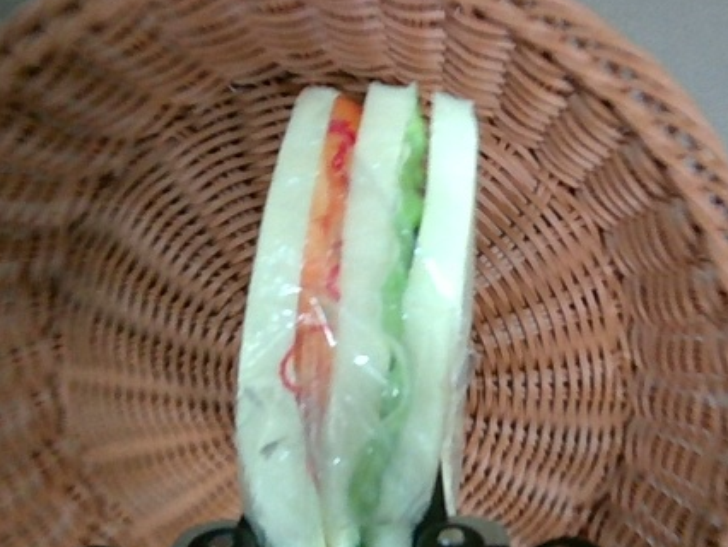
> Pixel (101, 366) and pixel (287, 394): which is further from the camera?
pixel (101, 366)
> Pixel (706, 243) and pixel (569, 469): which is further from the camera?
pixel (569, 469)
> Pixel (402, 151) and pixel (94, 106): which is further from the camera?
pixel (94, 106)
